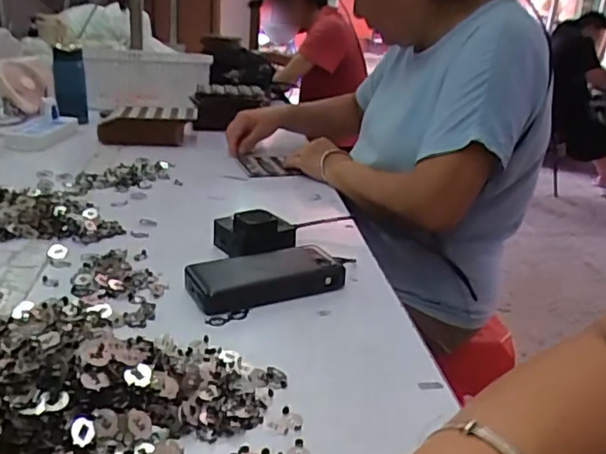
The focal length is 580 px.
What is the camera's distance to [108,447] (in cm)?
36.9

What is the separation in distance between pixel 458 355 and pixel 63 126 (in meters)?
0.892

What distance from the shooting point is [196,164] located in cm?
104.5

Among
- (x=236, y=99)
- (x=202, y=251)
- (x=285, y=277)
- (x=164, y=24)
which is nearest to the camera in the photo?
(x=285, y=277)

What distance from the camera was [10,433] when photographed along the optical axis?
344 mm

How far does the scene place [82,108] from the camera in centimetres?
127.3

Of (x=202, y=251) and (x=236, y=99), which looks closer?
(x=202, y=251)

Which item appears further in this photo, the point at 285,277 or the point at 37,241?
the point at 37,241

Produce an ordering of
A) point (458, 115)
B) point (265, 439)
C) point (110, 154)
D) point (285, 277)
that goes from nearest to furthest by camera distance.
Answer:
point (265, 439), point (285, 277), point (458, 115), point (110, 154)

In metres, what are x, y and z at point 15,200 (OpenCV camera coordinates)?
(-0.365, -0.034, 0.749)

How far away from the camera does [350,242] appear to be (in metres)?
0.744

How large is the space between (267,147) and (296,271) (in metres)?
0.568

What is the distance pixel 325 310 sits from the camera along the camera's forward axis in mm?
574

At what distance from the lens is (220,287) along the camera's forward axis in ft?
1.829

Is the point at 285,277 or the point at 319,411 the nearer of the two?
the point at 319,411

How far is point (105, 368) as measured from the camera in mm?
391

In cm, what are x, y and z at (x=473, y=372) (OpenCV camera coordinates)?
(30.8, 26.3, 105.4)

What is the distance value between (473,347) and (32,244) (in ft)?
2.425

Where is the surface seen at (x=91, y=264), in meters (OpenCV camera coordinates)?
(-0.230, 0.041, 0.639)

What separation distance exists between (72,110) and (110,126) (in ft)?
0.601

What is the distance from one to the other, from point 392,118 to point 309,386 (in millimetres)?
570

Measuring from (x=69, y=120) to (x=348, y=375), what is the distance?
97.5 centimetres

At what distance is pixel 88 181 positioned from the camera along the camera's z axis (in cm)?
91.3
